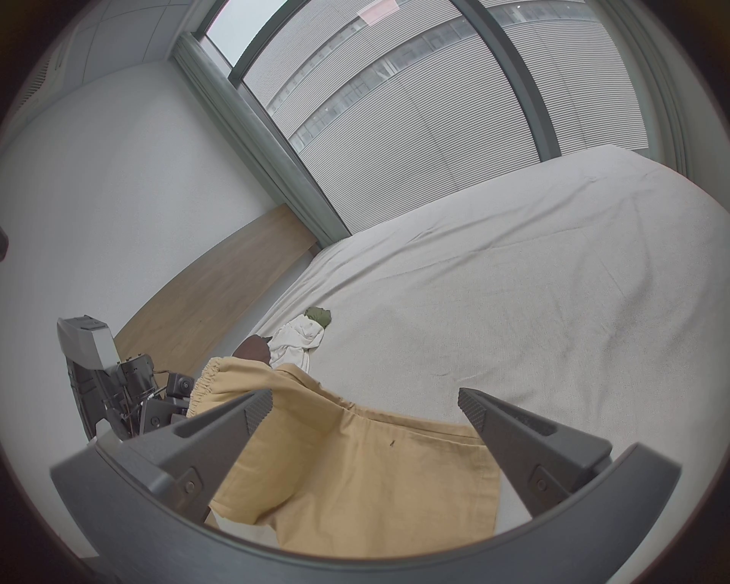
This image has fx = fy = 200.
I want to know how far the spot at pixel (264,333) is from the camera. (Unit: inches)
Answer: 31.6 in
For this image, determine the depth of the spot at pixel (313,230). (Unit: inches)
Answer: 56.3 in
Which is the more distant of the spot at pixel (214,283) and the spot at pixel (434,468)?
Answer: the spot at pixel (214,283)
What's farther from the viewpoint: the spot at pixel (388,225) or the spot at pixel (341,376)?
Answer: the spot at pixel (388,225)
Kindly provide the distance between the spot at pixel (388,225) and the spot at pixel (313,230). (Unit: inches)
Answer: 25.7 in
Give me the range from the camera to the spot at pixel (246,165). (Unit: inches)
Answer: 46.4 in
